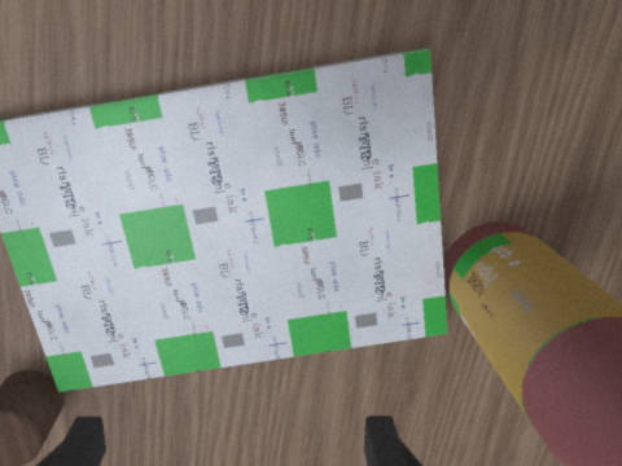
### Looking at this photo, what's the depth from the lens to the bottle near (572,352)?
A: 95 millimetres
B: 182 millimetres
B

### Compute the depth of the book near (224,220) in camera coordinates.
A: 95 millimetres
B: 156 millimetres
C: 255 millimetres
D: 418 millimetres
C

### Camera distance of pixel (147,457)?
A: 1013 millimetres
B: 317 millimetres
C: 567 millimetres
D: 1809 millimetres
B

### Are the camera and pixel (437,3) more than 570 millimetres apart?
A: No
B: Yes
A

